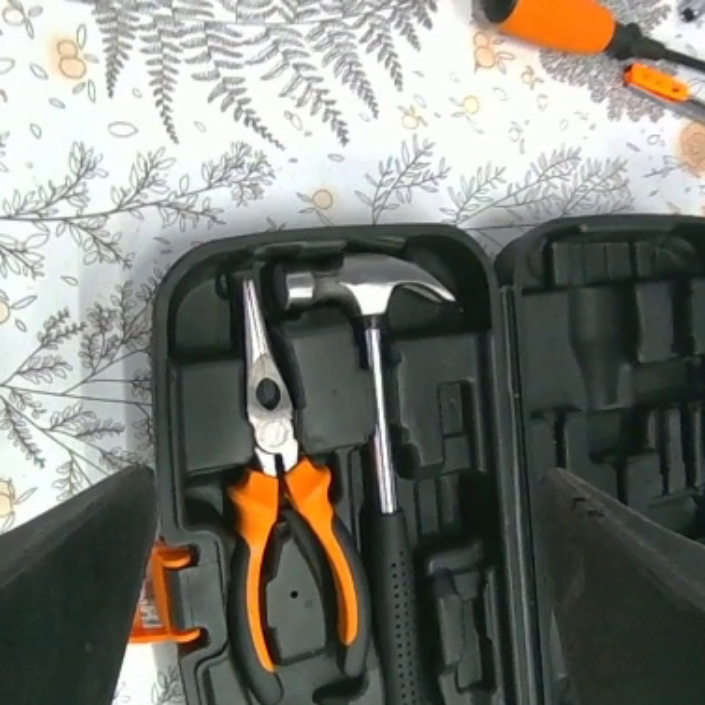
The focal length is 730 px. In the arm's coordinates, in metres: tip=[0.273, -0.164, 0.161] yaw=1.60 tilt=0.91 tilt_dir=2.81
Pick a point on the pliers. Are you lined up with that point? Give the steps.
Pliers: pixel (255, 494)
Where the gripper would land if lowered vertically: (202, 429)
Gap right in the picture ≈ 0.020 m
Gap up in the picture ≈ -0.026 m
Picture right, in the arm's axes = (cos(yaw), sin(yaw)) = (cos(1.60), sin(1.60)) = (-0.029, 1.000)
Picture up, in the arm's axes = (-sin(yaw), cos(yaw)) = (-1.000, -0.029)
Move = gap right × picture right + gap up × picture up = 0.020 × (-0.029, 1.000) + (-0.026) × (-1.000, -0.029) = (0.025, 0.021) m
Target = tip + move = (0.273, -0.164) + (0.025, 0.021) = (0.298, -0.143) m
Length of the move = √(0.025² + 0.021²) = 0.033 m
Lined up (within 0.02 m)? 0.033 ≥ 0.02, so no
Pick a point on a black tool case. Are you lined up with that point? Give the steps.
Black tool case: pixel (591, 352)
Where the gripper would land if lowered vertically: (202, 429)
Gap right in the picture ≈ 0.188 m
Gap up in the picture ≈ 0.029 m
Picture right, in the arm's axes = (cos(yaw), sin(yaw)) = (cos(1.60), sin(1.60)) = (-0.029, 1.000)
Picture up, in the arm's axes = (-sin(yaw), cos(yaw)) = (-1.000, -0.029)
Move = gap right × picture right + gap up × picture up = 0.188 × (-0.029, 1.000) + 0.029 × (-1.000, -0.029) = (-0.034, 0.187) m
Target = tip + move = (0.273, -0.164) + (-0.034, 0.187) = (0.239, 0.023) m
Length of the move = √((-0.034)² + 0.187²) = 0.190 m
Lined up (within 0.02 m)? 0.190 ≥ 0.02, so no
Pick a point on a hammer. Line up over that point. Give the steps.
Hammer: pixel (363, 287)
Where the gripper would land if lowered vertically: (202, 429)
Gap right in the picture ≈ 0.064 m
Gap up in the picture ≈ 0.053 m
Picture right, in the arm's axes = (cos(yaw), sin(yaw)) = (cos(1.60), sin(1.60)) = (-0.029, 1.000)
Picture up, in the arm's axes = (-sin(yaw), cos(yaw)) = (-1.000, -0.029)
Move = gap right × picture right + gap up × picture up = 0.064 × (-0.029, 1.000) + 0.053 × (-1.000, -0.029) = (-0.055, 0.062) m
Target = tip + move = (0.273, -0.164) + (-0.055, 0.062) = (0.218, -0.102) m
Length of the move = √((-0.055)² + 0.062²) = 0.083 m
Lined up before moving (within 0.02 m)? 0.083 ≥ 0.02, so no
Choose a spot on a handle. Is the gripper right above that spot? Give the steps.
Handle: pixel (391, 573)
Where the gripper would land if lowered vertically: (202, 429)
Gap right in the picture ≈ 0.079 m
Gap up in the picture ≈ -0.063 m
Picture right, in the arm's axes = (cos(yaw), sin(yaw)) = (cos(1.60), sin(1.60)) = (-0.029, 1.000)
Picture up, in the arm's axes = (-sin(yaw), cos(yaw)) = (-1.000, -0.029)
Move = gap right × picture right + gap up × picture up = 0.079 × (-0.029, 1.000) + (-0.063) × (-1.000, -0.029) = (0.061, 0.081) m
Target = tip + move = (0.273, -0.164) + (0.061, 0.081) = (0.334, -0.083) m
Length of the move = √(0.061² + 0.081²) = 0.101 m
Lined up (within 0.02 m)? 0.101 ≥ 0.02, so no
